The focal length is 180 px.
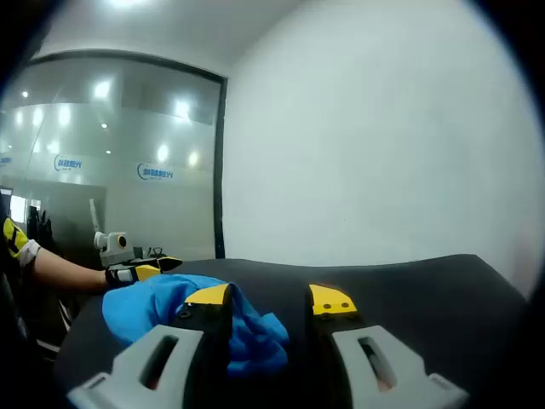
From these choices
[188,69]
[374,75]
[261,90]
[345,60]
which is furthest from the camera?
[188,69]

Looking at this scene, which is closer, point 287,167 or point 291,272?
point 291,272

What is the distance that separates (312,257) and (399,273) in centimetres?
36.7

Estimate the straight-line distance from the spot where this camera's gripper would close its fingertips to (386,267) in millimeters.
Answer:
422

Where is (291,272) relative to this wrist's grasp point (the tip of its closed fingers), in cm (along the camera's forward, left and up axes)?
(41.8, -5.4, -16.4)

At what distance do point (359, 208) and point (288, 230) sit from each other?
32.0 cm

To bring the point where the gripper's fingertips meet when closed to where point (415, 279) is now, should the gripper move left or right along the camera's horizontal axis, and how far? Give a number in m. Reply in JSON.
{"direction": "right", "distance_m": 0.272}

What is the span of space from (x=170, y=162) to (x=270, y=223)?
764 millimetres

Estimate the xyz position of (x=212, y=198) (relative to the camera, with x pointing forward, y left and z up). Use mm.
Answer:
(1192, 403, 34)

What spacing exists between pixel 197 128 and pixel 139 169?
0.53 meters

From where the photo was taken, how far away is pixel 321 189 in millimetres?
634

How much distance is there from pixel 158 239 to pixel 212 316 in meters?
1.07

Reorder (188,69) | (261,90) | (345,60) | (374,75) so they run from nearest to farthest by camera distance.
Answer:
(374,75) → (345,60) → (261,90) → (188,69)

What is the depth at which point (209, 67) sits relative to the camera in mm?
1240

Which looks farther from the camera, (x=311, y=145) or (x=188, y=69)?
(x=188, y=69)

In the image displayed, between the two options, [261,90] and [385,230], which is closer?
[385,230]

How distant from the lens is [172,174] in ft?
3.34

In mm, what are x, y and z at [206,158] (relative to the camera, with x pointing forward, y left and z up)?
(1200, 461, 321)

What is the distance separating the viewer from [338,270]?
0.48 metres

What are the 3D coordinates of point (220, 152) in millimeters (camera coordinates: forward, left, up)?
(1246, 373, 373)

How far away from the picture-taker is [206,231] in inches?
44.51

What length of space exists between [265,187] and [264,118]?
1.269 ft

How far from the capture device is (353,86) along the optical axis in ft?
1.71

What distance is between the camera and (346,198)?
1.833ft

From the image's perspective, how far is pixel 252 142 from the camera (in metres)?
0.97

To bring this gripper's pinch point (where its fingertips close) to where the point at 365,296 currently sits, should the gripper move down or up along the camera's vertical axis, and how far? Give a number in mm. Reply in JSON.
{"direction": "down", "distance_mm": 102}

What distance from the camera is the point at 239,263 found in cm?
81.2
